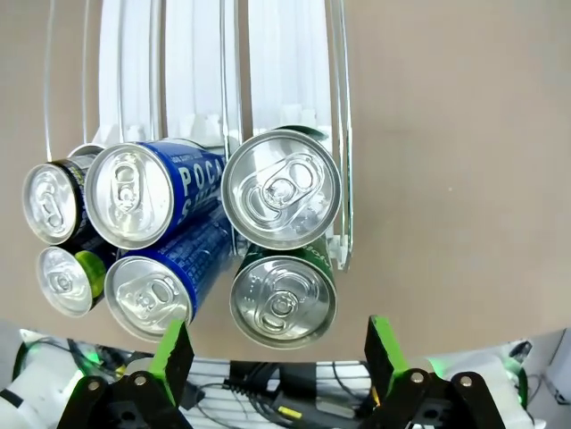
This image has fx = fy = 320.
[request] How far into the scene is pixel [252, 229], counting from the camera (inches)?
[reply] ~5.4 inches
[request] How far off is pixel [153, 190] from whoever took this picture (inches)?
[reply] ~5.4 inches
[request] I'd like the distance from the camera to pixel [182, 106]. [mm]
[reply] ~257 millimeters
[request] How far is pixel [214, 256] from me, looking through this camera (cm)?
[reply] ~19.5 centimeters
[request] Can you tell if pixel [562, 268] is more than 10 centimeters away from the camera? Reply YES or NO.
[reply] YES
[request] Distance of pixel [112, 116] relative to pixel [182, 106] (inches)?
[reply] ~2.8 inches
